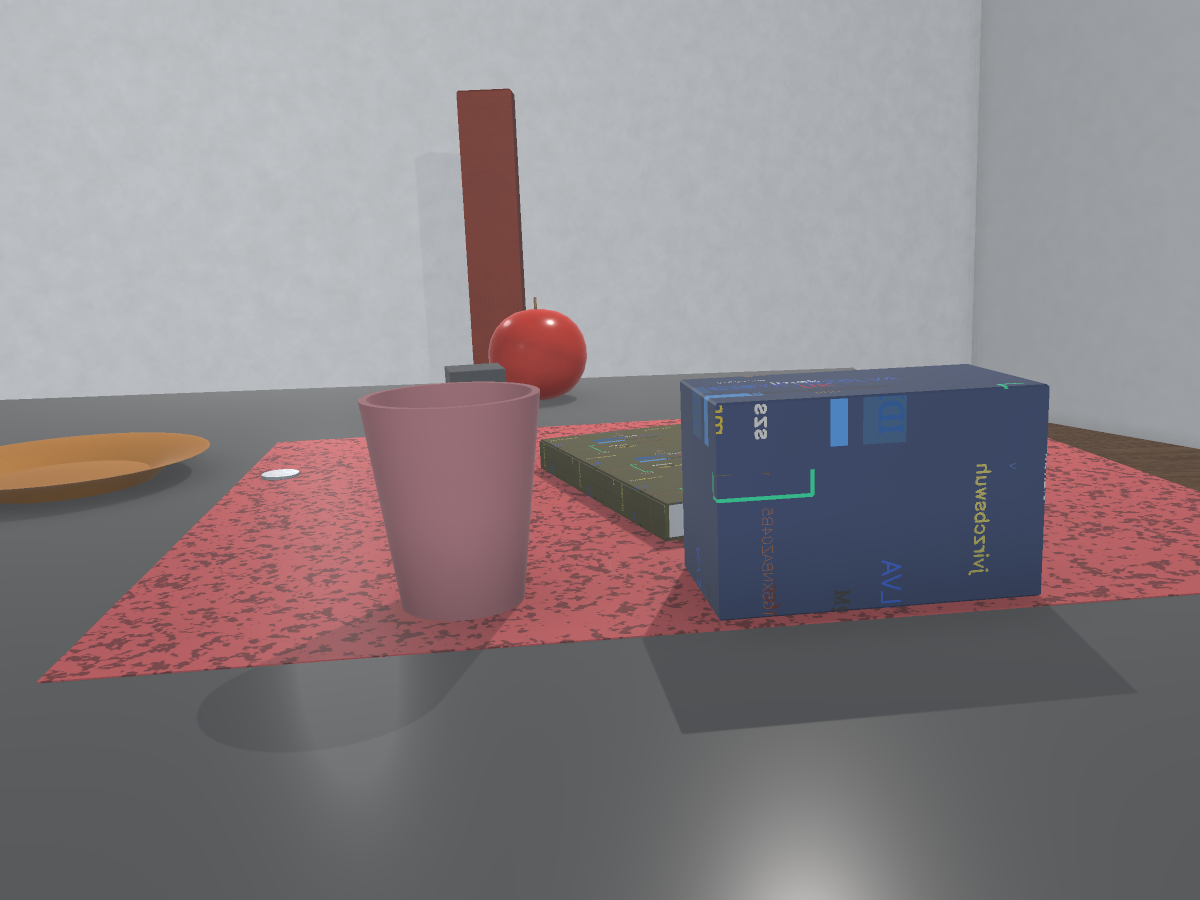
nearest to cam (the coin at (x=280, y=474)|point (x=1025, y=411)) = Point (x=1025, y=411).
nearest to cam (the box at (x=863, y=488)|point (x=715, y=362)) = The box at (x=863, y=488).
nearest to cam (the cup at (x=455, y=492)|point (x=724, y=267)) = The cup at (x=455, y=492).
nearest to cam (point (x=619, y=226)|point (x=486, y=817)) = Point (x=486, y=817).
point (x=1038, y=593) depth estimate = 39.7 cm.
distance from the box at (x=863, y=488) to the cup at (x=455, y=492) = 14.4 cm.
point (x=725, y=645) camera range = 36.4 cm.
